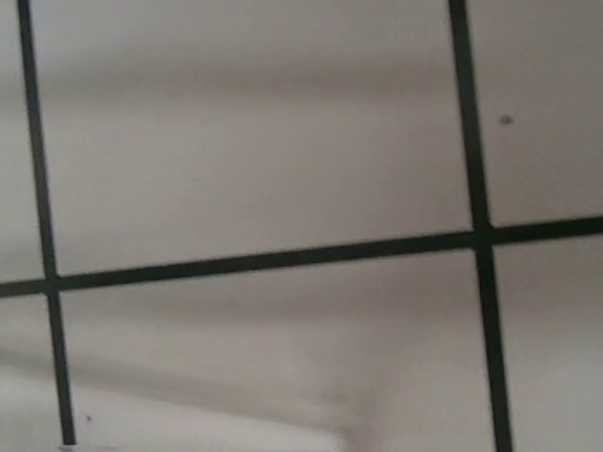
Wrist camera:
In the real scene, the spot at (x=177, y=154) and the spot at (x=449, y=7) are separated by 0.07 m, point to point.
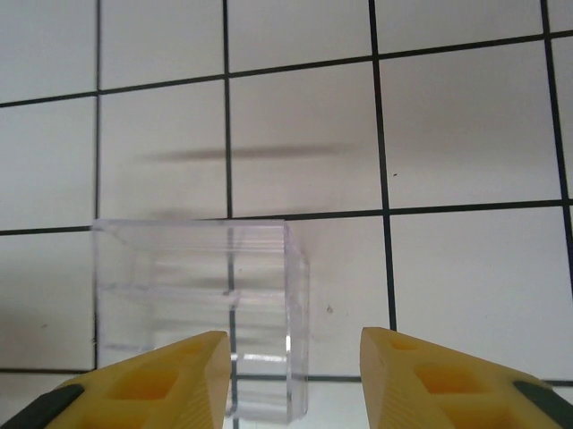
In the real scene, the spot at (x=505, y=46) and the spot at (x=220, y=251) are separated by 0.22 m, point to point.
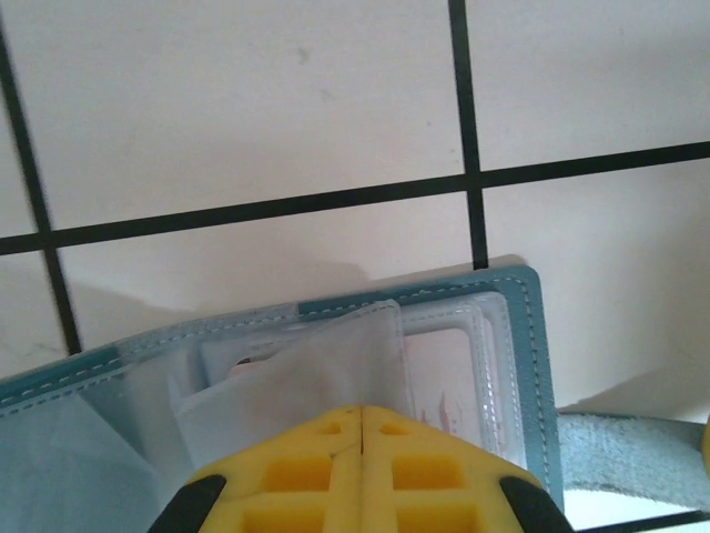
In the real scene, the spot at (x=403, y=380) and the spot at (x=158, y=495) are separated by 0.07 m, point to point.
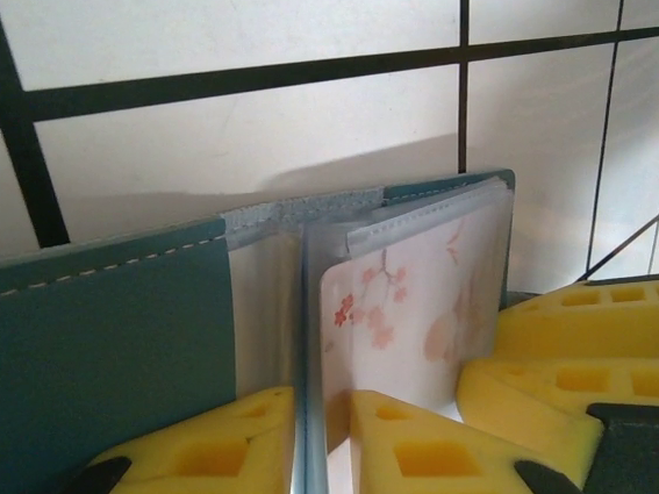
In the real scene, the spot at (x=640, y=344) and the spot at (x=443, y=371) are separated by 0.05 m, point to point.
